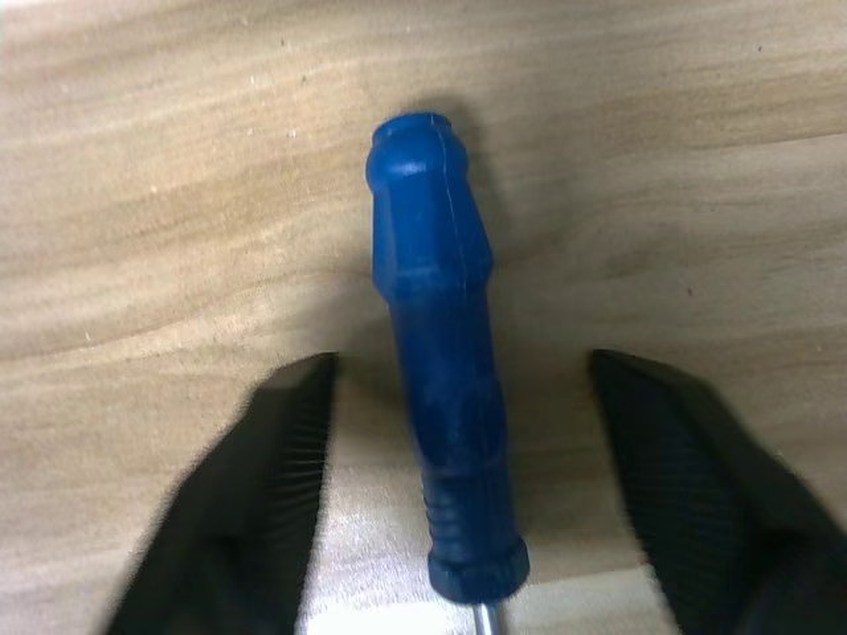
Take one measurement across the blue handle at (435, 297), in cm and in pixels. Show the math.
Physical size ≈ 8.9 cm
Opposite edges: (413, 113), (473, 605)
Size in the image = √((473 − 413)² + (605 − 113)²) = 496 px
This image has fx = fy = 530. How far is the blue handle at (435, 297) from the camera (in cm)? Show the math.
Distance from the camera = focal length × physical size ÷ size in the image = 530 × 8.9 ÷ 496 = 9.5 cm
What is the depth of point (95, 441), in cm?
11.0
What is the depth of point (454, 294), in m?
0.089
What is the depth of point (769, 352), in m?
0.101
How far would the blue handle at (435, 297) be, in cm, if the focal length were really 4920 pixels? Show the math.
Distance from the camera = focal length × physical size ÷ size in the image = 4920 × 8.9 ÷ 496 = 88.3 cm
